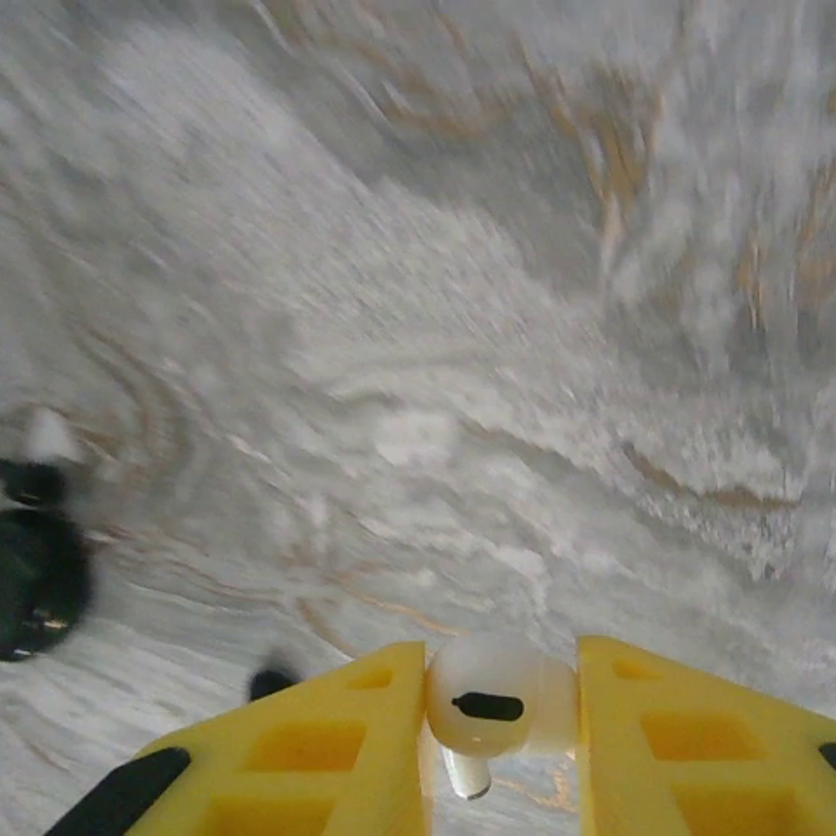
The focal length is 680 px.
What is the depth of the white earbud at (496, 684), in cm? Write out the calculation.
Real size ≈ 1.5 cm
Edge pixels: (477, 634), (522, 751)
Size in the image = sqrt((522 - 477)^2 + (751 - 634)^2) = 125 px
Distance from the camera = focal length * real size / size in the image = 680 * 1.5 / 125 = 8.2 cm
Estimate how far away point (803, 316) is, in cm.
14.6
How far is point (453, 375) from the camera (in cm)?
17.4
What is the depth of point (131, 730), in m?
0.222
